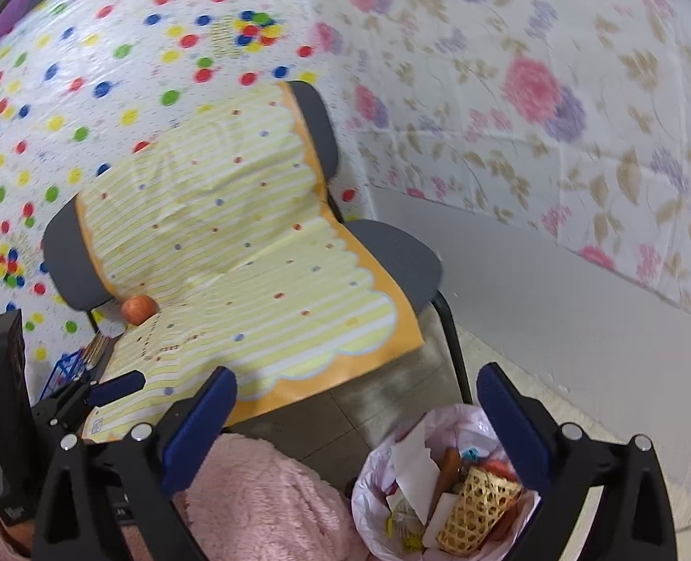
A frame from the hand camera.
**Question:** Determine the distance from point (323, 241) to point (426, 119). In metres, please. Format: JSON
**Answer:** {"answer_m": 0.361}

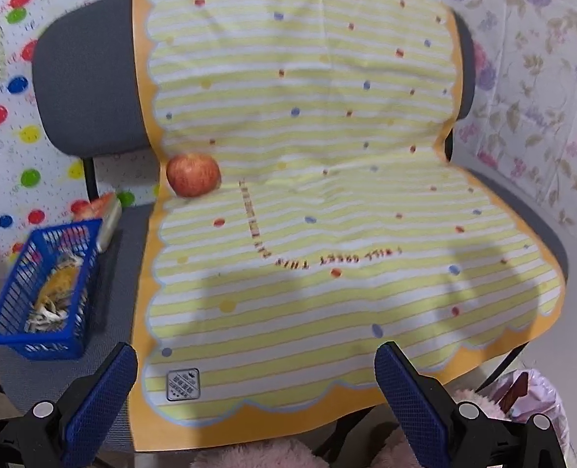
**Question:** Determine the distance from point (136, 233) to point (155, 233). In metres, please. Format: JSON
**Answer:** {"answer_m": 0.033}

